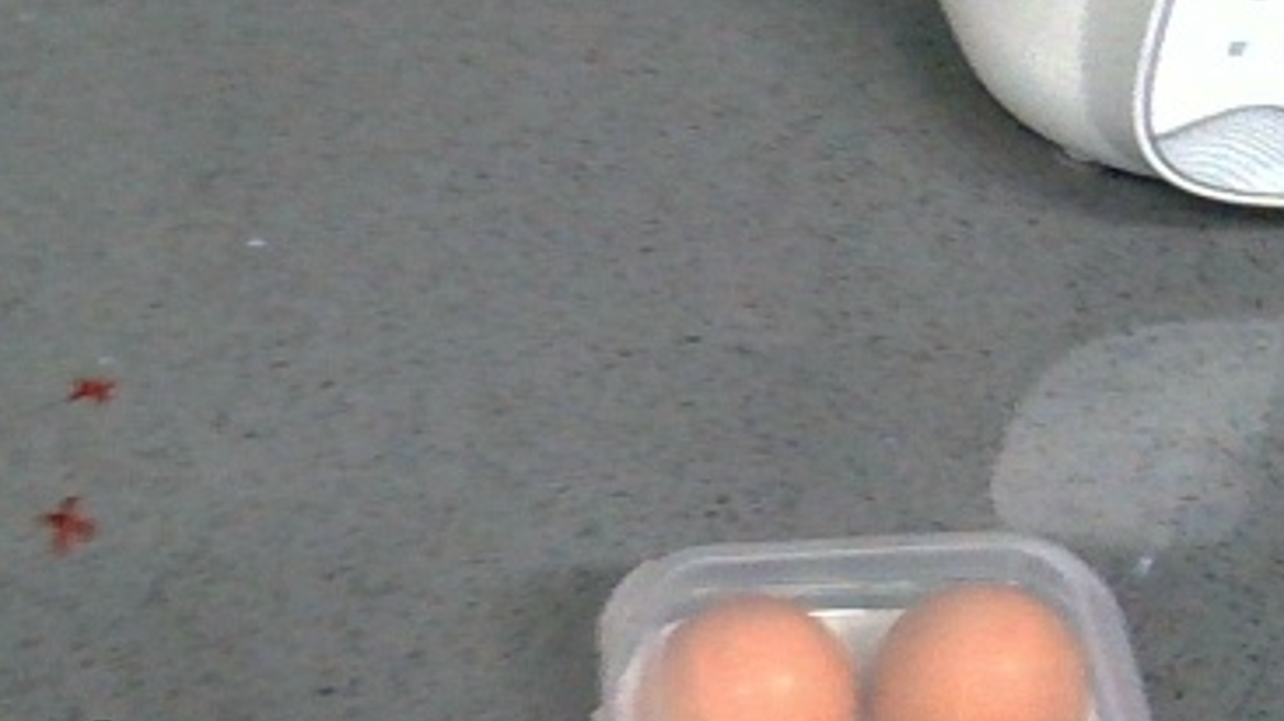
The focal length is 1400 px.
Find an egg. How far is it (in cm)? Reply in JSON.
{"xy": [977, 687], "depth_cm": 25.5}
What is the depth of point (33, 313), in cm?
40.2
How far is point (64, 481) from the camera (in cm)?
36.1
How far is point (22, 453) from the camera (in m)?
0.368
